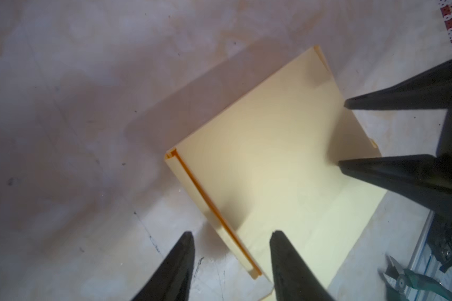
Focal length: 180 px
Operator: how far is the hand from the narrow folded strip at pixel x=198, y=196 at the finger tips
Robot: 3.2 centimeters
